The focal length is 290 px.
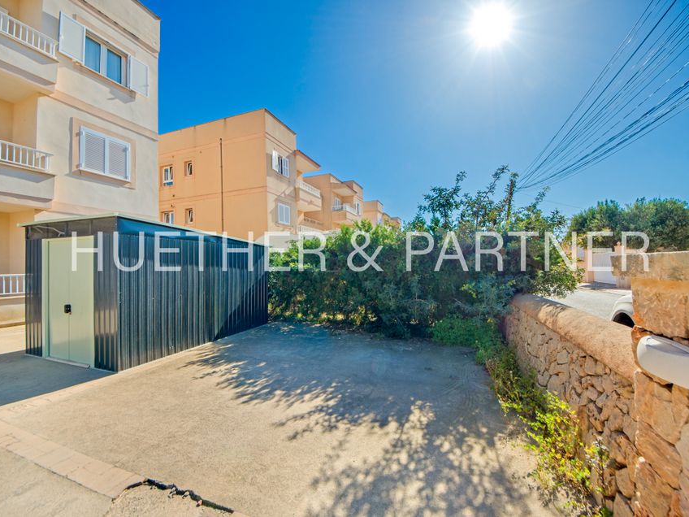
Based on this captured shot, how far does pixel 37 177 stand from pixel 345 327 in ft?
31.9

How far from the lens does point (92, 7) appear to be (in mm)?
10182

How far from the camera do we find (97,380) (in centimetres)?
497

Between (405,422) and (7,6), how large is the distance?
15.5 meters

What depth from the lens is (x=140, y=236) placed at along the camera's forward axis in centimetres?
565

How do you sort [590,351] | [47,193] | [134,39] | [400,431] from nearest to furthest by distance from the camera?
[590,351] → [400,431] → [47,193] → [134,39]

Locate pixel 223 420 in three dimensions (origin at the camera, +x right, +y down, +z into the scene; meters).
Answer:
(-1.47, 2.00, 3.71)

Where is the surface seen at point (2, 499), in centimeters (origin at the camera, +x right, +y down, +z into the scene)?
(-279, 197, 255)

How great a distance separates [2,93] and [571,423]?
1515 cm

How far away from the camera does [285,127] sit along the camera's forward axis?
59.6ft

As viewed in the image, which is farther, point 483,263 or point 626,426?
point 483,263

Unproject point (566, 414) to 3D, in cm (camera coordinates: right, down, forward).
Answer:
(226, 157, 286)

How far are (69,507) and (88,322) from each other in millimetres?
4072

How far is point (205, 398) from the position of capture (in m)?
4.30

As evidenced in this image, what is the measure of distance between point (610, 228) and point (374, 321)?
19.9m

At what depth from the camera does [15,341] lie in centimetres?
748

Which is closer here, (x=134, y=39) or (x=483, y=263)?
(x=483, y=263)

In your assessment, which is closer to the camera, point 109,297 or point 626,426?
point 626,426

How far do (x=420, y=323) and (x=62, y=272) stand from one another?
7.66 m

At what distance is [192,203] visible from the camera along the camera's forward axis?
58.4 ft

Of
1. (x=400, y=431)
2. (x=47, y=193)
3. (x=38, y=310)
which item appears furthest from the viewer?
(x=47, y=193)

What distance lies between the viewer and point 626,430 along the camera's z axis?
198 cm

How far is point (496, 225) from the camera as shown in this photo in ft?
22.5
